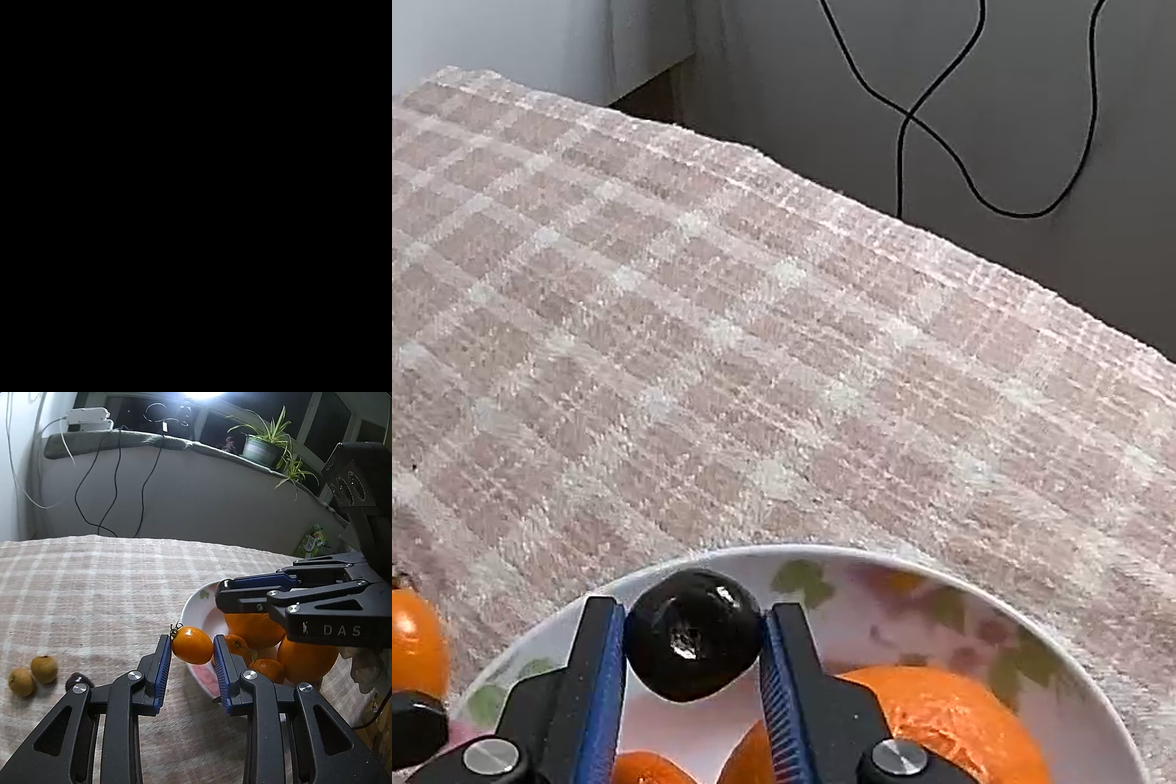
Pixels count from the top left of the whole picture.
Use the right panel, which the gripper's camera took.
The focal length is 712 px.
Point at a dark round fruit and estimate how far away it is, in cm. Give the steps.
Position in the image: (693, 638)
Endpoints: (637, 675), (748, 593)
Span in pixels = √((748 - 637)² + (675 - 593)²) = 138 px
Actual span ≈ 2.3 cm
Depth = focal length · actual span / span in pixels = 712 · 2.3 / 138 = 11.9 cm
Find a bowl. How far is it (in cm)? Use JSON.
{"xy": [1085, 696], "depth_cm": 14.1}
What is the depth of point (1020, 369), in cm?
23.3
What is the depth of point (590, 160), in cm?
32.4
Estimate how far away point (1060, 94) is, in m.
0.415
